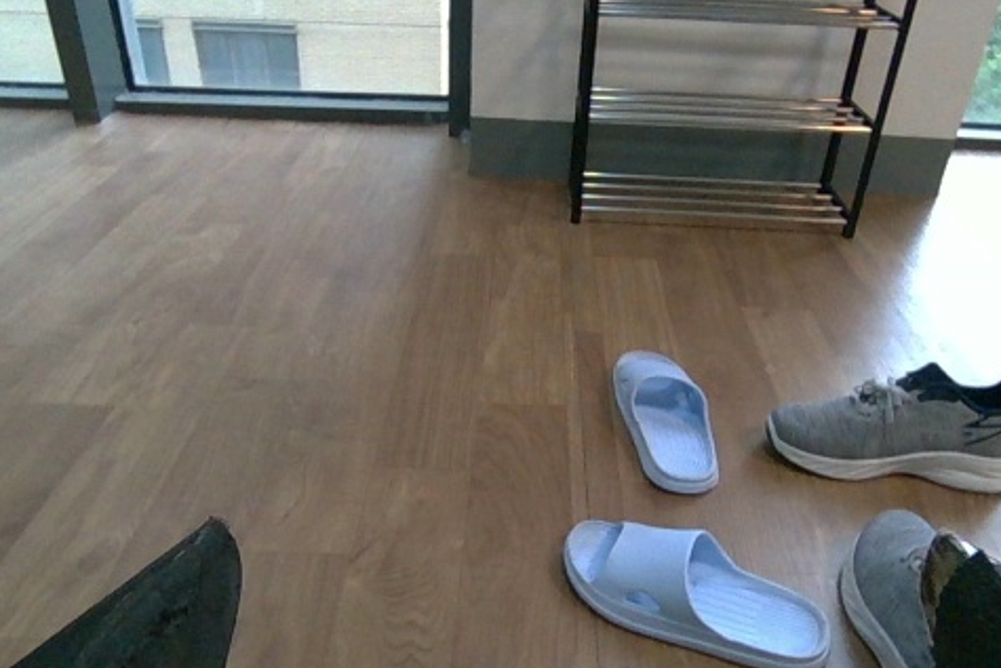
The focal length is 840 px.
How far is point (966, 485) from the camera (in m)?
0.876
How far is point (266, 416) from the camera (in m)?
0.968
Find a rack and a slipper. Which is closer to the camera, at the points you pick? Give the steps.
Rack: at (599, 192), depth ≈ 158.8 cm
Slipper: at (660, 582), depth ≈ 70.9 cm
Compare the depths: 70.9 < 158.8
Answer: slipper
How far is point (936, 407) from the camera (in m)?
0.872
